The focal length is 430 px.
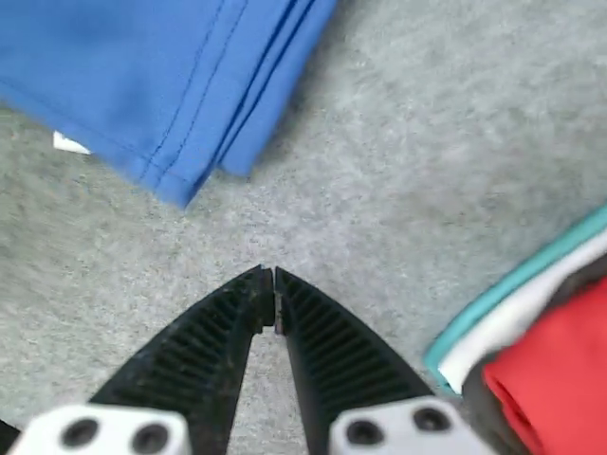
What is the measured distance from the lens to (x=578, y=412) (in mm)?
131

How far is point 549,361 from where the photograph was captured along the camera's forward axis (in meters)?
0.140

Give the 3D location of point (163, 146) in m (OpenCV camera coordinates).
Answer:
(-0.054, -0.031, 0.172)

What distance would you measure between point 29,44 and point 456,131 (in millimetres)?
169

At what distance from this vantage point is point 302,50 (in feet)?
0.502

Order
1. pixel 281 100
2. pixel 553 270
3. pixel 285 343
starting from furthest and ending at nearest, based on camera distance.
pixel 285 343
pixel 553 270
pixel 281 100

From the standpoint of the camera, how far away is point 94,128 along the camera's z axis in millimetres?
172

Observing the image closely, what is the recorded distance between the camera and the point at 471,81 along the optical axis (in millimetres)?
168

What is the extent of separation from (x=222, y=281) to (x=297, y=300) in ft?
0.324

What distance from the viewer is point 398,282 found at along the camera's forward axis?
0.208 m

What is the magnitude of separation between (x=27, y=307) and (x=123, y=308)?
0.050 metres

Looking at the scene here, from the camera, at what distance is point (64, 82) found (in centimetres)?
16.7

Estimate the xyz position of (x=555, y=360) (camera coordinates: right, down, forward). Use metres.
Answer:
(0.083, 0.044, 0.140)

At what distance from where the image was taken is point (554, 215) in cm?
19.1

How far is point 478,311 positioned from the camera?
205mm

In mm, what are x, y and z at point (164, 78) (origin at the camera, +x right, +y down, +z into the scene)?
(-51, -55, 165)

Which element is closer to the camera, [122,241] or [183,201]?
[183,201]

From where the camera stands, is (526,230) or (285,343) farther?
(285,343)

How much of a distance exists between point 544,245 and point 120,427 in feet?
0.623

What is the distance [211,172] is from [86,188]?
0.186 feet

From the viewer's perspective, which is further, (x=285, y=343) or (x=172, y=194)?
(x=285, y=343)

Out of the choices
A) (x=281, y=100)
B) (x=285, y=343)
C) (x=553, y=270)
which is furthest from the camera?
(x=285, y=343)

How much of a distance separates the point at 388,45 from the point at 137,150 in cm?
10.6
